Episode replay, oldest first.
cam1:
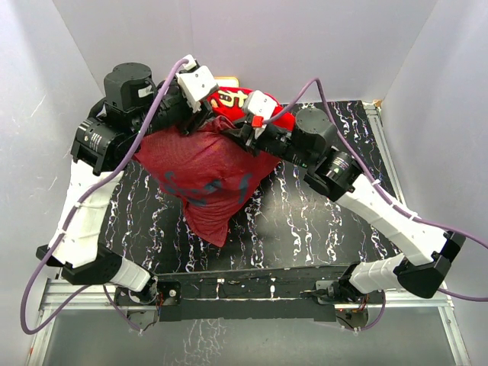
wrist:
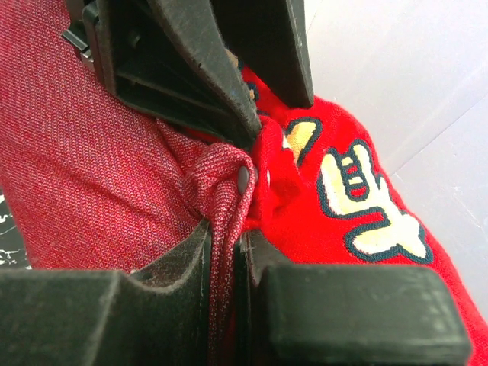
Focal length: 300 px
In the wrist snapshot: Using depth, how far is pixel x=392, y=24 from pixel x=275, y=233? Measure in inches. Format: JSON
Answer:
{"result_in": 25}
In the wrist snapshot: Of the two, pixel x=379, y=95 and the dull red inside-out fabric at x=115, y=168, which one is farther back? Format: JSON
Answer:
{"result": "pixel x=379, y=95"}
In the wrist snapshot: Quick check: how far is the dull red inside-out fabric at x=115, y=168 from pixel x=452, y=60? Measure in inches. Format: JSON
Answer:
{"result_in": 24}
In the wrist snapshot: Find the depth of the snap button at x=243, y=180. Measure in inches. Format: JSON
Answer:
{"result_in": 5}
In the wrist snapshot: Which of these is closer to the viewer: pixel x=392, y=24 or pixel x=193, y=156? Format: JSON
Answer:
{"result": "pixel x=193, y=156"}
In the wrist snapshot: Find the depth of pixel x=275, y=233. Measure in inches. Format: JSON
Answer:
{"result_in": 5}
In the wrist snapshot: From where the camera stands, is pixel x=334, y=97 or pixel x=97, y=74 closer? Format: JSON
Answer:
{"result": "pixel x=97, y=74"}
